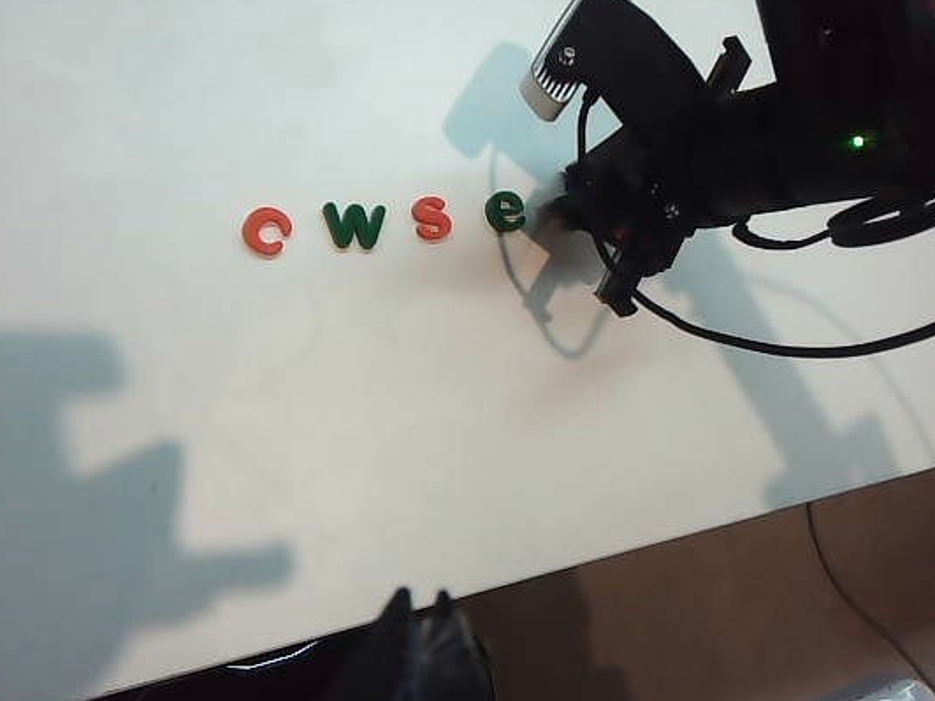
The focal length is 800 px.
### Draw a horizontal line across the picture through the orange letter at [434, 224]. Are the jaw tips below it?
Yes.

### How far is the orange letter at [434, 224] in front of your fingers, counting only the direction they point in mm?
342 mm from the fingertips.

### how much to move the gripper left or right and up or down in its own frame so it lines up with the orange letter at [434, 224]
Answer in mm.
Shift 29 mm to the left and 97 mm down.

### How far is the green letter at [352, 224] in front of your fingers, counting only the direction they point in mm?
322 mm from the fingertips.

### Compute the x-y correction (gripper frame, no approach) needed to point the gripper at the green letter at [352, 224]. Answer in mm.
Aligning the claw with the green letter at [352, 224] in the gripper's own frame takes 71 mm to the left and 89 mm down.

